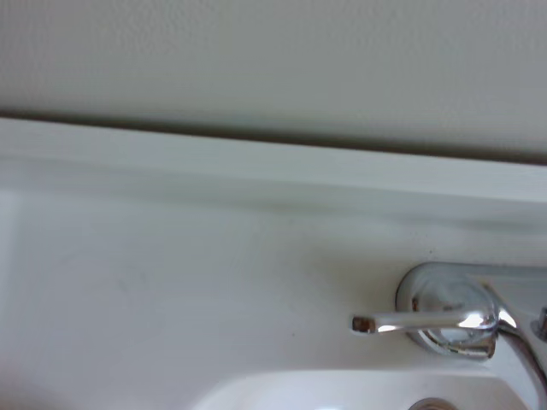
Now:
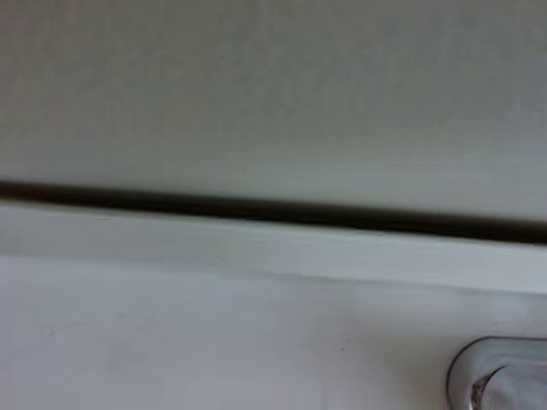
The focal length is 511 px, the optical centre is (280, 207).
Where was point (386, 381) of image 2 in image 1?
[344, 299]
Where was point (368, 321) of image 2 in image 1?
[327, 249]
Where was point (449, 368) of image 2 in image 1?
[397, 288]
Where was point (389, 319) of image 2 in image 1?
[344, 247]
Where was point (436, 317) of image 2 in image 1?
[384, 245]
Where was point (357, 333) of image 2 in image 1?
[318, 259]
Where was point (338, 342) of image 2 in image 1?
[302, 266]
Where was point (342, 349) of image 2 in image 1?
[306, 273]
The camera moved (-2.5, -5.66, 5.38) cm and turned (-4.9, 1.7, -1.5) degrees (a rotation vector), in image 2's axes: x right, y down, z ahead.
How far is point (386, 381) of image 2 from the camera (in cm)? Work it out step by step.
Same point in image 1: (344, 299)
Lens distortion: small
With the camera's turn undone = (344, 299) rotated by (4.9, -1.7, 1.5) degrees = (326, 256)
Disparity in y = 256 - 381 = -125 px
Pixels from centre = 256 - 207 = 49 px
Depth = (focal length * move down - pixels from centre * move ahead) / disparity = (511 * (-5.66) - 49 * 5.38) / (-125) = (-2892.26 - 263.62) / (-125) = -3155.88 / (-125) = 25.2 cm
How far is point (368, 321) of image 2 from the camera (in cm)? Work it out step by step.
Same point in image 1: (327, 249)
Lens distortion: small
With the camera's turn undone = (327, 249) rotated by (4.9, -1.7, 1.5) degrees = (311, 206)
Disparity in y = 206 - 321 = -115 px
Pixels from centre = 206 - 207 = -1 px
Depth = (focal length * move down - pixels from centre * move ahead) / disparity = (511 * (-5.66) - (-1) * 5.38) / (-115) = (-2892.26 - (-5.38)) / (-115) = -2886.88 / (-115) = 25.1 cm
